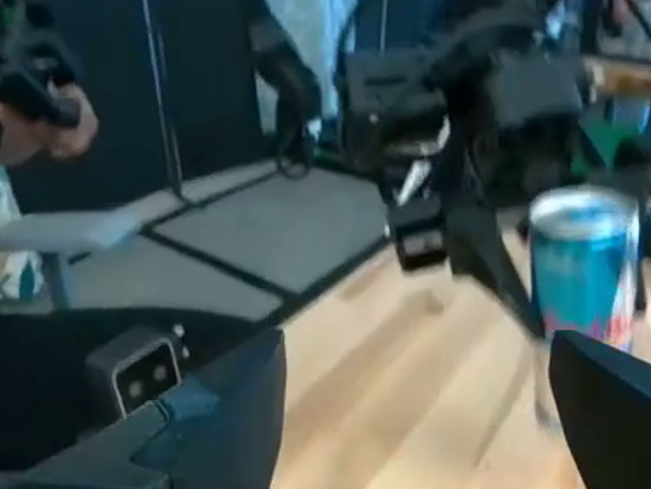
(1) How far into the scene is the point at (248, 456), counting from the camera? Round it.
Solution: 8 centimeters
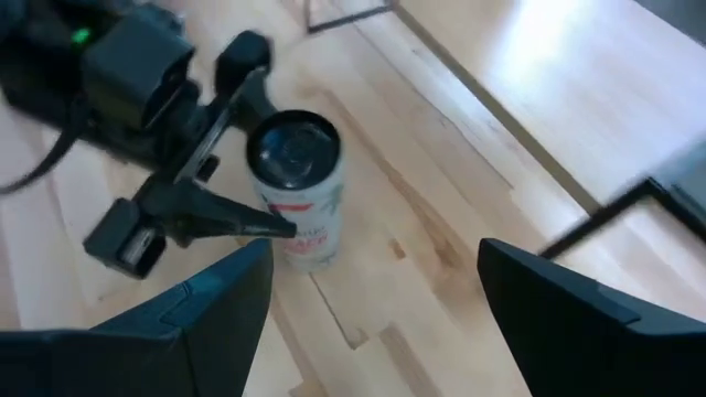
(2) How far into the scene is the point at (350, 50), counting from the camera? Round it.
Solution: 48 centimeters
